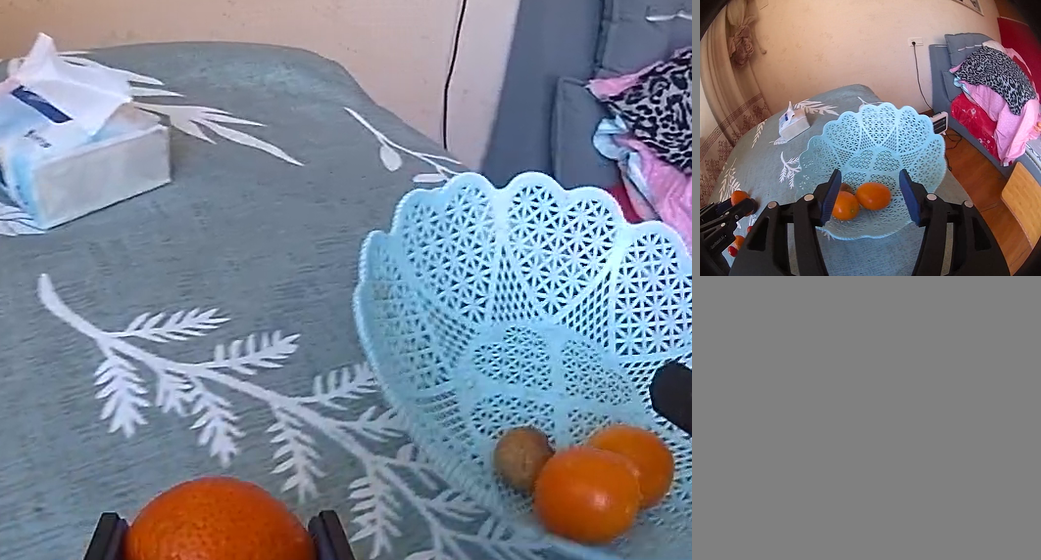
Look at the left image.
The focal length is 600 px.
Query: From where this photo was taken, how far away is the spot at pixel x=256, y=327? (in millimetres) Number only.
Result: 280
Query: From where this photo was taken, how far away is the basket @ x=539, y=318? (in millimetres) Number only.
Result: 316
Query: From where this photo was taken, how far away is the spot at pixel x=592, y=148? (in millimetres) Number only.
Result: 1406
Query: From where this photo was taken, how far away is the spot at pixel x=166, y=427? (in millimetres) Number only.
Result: 224
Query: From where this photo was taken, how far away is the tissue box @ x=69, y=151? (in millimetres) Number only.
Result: 294
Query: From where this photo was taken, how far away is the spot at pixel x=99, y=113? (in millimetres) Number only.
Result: 311
